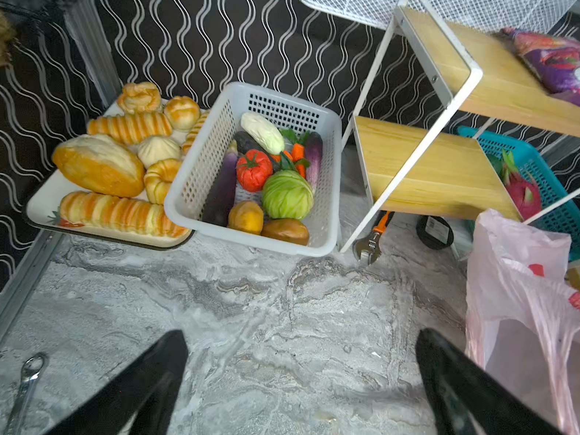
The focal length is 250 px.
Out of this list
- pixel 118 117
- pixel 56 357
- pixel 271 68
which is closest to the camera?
pixel 56 357

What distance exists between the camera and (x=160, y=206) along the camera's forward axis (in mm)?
436

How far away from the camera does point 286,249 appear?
36.2cm

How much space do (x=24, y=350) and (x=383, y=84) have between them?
0.760 meters

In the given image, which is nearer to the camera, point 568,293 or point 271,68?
point 568,293

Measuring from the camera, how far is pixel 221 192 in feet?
1.501

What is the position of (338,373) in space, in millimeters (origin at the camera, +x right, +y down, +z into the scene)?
(76, 226, 393)

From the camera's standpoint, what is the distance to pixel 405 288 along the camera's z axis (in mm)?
486

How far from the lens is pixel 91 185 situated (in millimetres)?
431

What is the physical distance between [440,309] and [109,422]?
1.803 feet

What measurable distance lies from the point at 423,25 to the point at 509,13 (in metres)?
0.156

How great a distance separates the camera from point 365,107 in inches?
24.22

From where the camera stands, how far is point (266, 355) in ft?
1.271

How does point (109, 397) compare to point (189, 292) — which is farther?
point (189, 292)

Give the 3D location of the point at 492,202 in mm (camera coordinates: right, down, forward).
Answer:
(361, -26, 416)

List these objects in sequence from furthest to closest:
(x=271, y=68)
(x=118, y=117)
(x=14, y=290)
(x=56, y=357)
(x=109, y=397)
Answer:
(x=271, y=68), (x=118, y=117), (x=14, y=290), (x=56, y=357), (x=109, y=397)

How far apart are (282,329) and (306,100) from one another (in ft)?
1.468

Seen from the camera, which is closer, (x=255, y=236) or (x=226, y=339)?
(x=255, y=236)

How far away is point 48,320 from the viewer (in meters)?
0.363

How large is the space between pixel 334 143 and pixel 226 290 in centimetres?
33.6

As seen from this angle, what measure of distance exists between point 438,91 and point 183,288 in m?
0.429

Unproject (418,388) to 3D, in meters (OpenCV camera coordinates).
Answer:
(0.210, 0.259, 0.402)

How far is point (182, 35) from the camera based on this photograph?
0.498m
